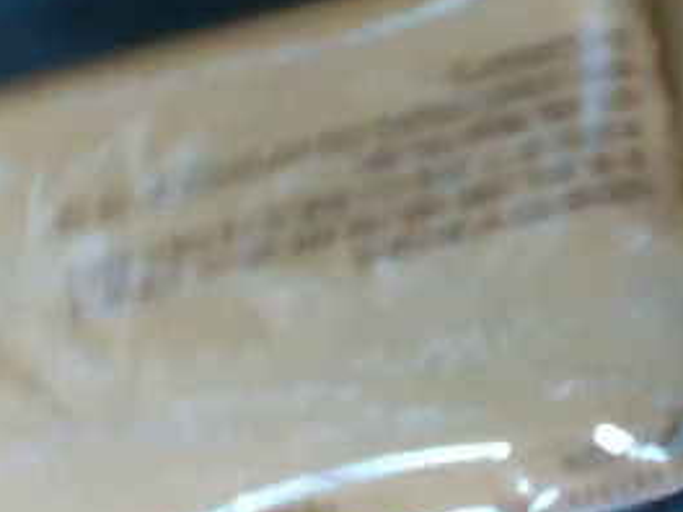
- pixel (99, 259) distance from viewpoint: 153 mm
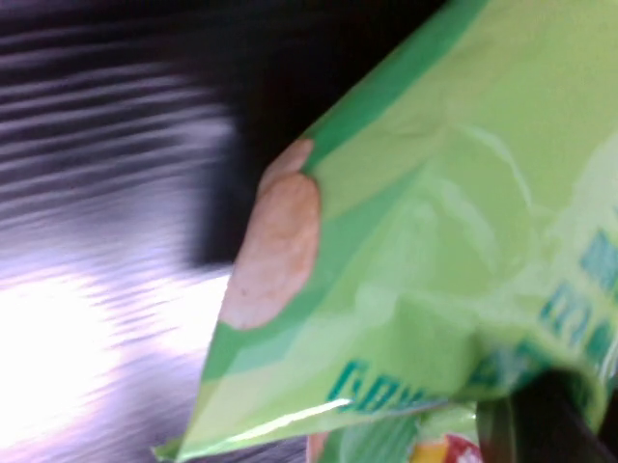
- pixel (179, 208) distance from viewpoint: 128 mm
